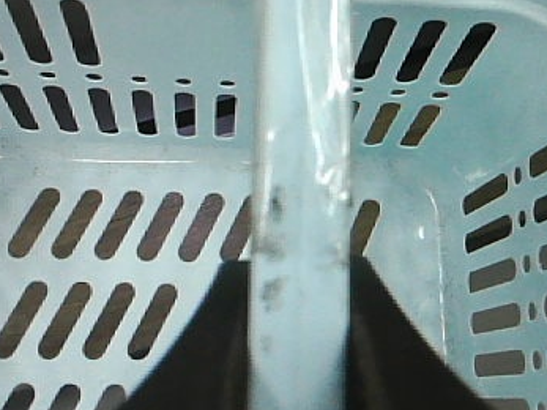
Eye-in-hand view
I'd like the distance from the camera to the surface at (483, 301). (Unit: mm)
300 millimetres
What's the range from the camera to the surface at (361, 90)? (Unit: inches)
11.5 inches
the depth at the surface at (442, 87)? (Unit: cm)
28.4 centimetres
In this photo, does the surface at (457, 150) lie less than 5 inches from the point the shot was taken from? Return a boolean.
False
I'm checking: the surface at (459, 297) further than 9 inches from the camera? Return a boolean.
True
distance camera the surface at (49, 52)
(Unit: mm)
277 millimetres
